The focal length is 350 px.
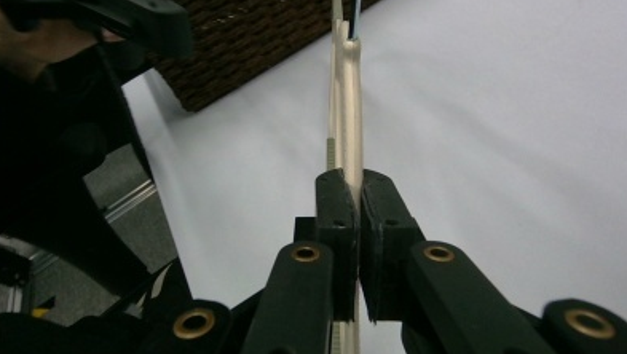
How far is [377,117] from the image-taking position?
29.0 cm

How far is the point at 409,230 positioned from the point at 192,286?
0.213 m

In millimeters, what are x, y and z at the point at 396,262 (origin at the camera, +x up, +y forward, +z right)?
(-19, 77, 19)

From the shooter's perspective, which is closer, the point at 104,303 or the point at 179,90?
the point at 179,90

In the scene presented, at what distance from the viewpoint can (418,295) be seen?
0.065m

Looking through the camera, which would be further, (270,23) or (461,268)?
(270,23)

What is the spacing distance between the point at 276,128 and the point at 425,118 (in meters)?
0.133

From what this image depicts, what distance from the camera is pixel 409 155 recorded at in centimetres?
25.5

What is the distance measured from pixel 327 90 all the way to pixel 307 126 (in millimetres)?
50

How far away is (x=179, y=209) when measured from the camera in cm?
30.0

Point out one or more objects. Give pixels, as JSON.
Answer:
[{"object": "hanger", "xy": [347, 106]}]

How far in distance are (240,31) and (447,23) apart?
206mm

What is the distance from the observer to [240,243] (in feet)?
0.844

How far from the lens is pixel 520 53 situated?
0.281 metres

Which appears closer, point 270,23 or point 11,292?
point 270,23

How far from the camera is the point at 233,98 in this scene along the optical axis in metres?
0.380

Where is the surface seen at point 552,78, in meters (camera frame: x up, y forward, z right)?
(0.073, 0.254, 0.179)

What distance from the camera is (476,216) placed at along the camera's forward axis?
0.687ft
